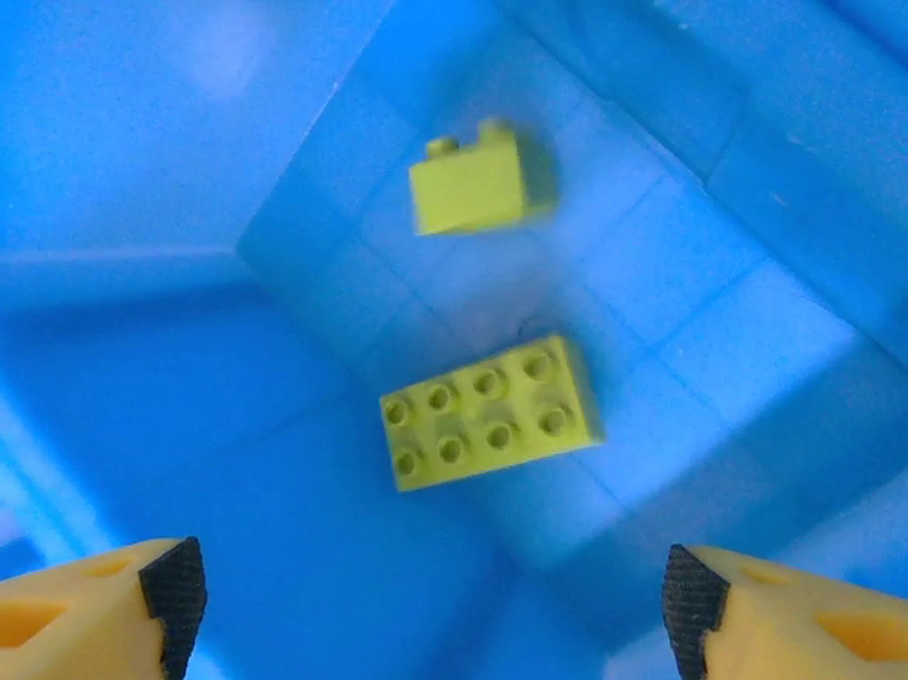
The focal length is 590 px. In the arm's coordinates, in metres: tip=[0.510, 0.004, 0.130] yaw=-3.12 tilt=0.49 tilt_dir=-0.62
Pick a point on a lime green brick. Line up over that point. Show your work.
Lime green brick: at (516, 408)
Spot straight below the gripper: (543, 433)
Gap right in the picture: about -0.009 m
Gap up in the picture: about 0.006 m
Picture right, in the arm's axes = (cos(yaw), sin(yaw)) = (cos(-3.12), sin(-3.12)) = (-1.000, -0.022)
Picture up, in the arm's axes = (-sin(yaw), cos(yaw)) = (0.022, -1.000)
Move = gap right * picture right + gap up * picture up = -0.009 * (-1.000, -0.022) + 0.006 * (0.022, -1.000) = (0.009, -0.006) m
Target = tip + move = (0.510, 0.004) + (0.009, -0.006) = (0.519, -0.002) m
Distance to move = sqrt(0.009^2 + (-0.006)^2) = 0.011 m
Lined up already (within 0.02 m)? 0.011 < 0.02, so yes
